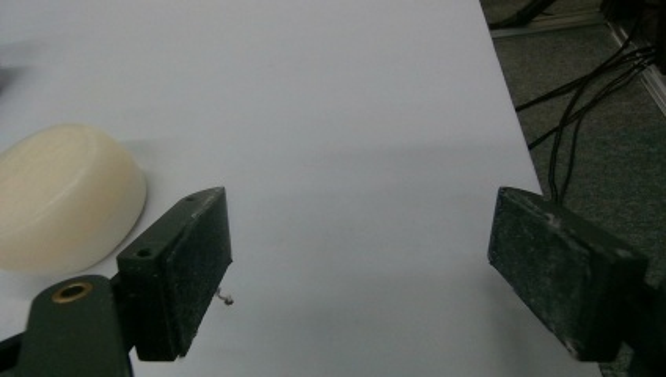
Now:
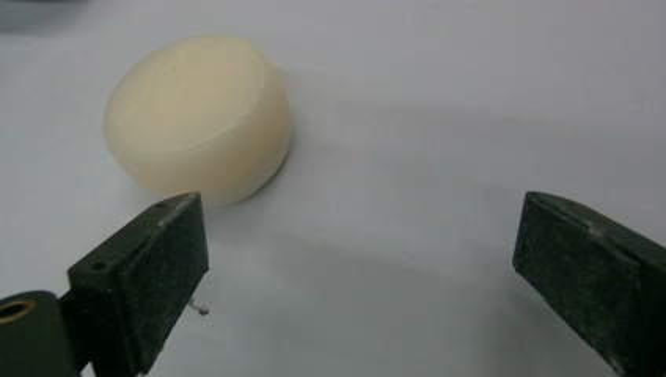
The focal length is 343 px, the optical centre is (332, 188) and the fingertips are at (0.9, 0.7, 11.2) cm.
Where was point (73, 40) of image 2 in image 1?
out of view
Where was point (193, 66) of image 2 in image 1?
[37, 154]
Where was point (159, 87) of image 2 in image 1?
[5, 177]
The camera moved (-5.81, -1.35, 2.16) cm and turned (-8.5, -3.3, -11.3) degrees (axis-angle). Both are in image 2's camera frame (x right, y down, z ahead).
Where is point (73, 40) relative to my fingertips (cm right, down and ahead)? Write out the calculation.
Same point in image 1: out of view, so can't triangulate
Depth by eye ≈ 21.4 cm
Right of the camera ≈ -16.4 cm
Down from the camera ≈ -9.4 cm
From the fingertips = (right, down, depth) − fingertips = (-16.4, -9.4, 21.4) − (0.9, 0.7, 11.2) = (-17.3, -10.1, 10.2) cm
Between the fingers? no
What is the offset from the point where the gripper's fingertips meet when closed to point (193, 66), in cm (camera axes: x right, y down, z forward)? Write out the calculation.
Same point in image 1: (37, 154)
Lens distortion: small
With the camera's turn undone = (37, 154) rotated by (8.5, 3.3, 11.3) degrees = (76, 49)
Shift in x = 76 − 193 = -117 px
Pixels from centre = 76 − 332 = -256 px
Depth = (focal length × move right − pixels from centre × move ahead) ÷ shift = (343 × (-5.81) − (-256) × 2.16) ÷ (-117) = (-1992.83 − (-552.96)) ÷ (-117) = -1439.87 ÷ (-117) = 12.3 cm
Right of the camera = (x − centre x) × depth ÷ focal length = (193 − 332) × 12.3 ÷ 343 = -5.0 cm
Down from the camera = (y − centre y) × depth ÷ focal length = (66 − 188) × 12.3 ÷ 343 = -4.4 cm
From the fingertips = (right, down, depth) − fingertips = (-5.0, -4.4, 12.3) − (0.9, 0.7, 11.2) = (-5.9, -5.1, 1.1) cm
Between the fingers? no
